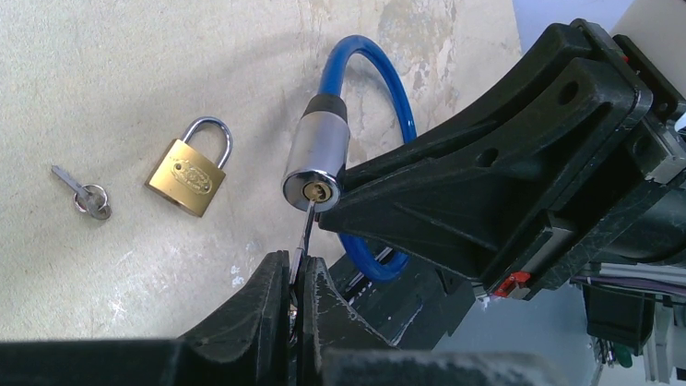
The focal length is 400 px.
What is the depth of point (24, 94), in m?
0.183
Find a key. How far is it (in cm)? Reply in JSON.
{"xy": [91, 197], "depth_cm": 20.0}
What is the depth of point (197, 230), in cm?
24.0
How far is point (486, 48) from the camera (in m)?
0.493
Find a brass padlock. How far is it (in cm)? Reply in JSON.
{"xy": [186, 178], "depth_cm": 22.3}
